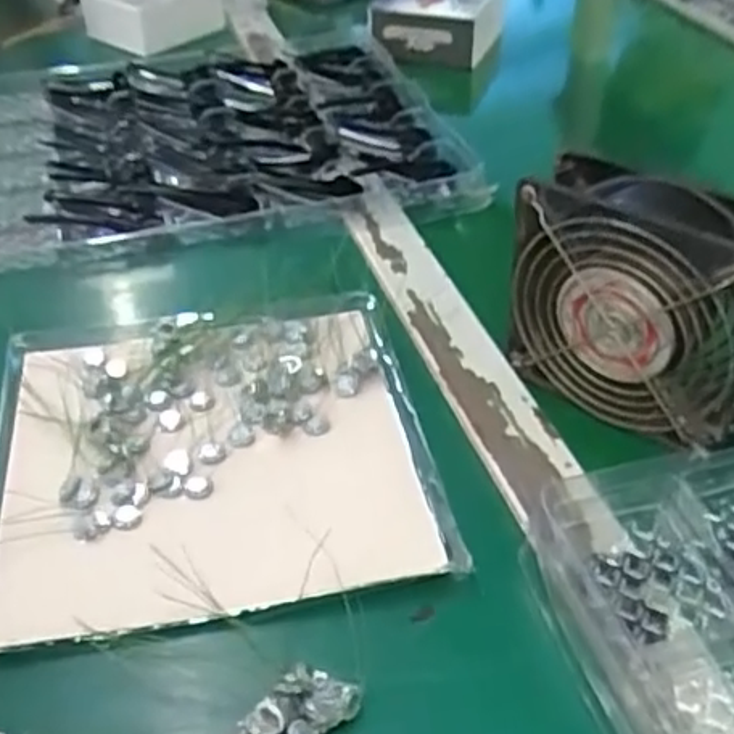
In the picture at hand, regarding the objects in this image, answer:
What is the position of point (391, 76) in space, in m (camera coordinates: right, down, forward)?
(0.021, -0.256, 0.792)

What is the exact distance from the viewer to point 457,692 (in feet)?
1.12

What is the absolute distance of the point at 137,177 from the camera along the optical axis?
0.65 m

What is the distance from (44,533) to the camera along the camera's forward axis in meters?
0.39

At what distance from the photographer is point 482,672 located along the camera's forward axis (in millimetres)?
345

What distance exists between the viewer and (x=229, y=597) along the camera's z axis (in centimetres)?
34.8

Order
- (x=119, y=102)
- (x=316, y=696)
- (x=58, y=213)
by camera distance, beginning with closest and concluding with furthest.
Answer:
(x=316, y=696) → (x=58, y=213) → (x=119, y=102)

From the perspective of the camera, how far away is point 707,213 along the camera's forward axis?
402 millimetres

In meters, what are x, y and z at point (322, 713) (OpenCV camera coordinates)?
(-0.016, 0.124, 0.320)

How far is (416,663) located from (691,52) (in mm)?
912

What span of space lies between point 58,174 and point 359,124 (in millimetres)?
237

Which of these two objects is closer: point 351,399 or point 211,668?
point 211,668

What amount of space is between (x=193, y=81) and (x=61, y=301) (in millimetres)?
323

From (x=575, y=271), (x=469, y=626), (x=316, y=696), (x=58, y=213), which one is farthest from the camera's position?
(x=58, y=213)

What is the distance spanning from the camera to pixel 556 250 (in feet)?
1.41

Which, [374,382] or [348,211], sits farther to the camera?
[348,211]

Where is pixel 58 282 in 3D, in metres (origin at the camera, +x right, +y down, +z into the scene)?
(-0.197, -0.054, 0.566)

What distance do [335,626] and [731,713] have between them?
0.15 meters

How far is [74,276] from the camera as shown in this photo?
0.57m

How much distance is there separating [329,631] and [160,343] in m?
0.20

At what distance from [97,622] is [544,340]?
0.26 meters

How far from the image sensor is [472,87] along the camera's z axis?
88.0 centimetres

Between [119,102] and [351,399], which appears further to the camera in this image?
[119,102]
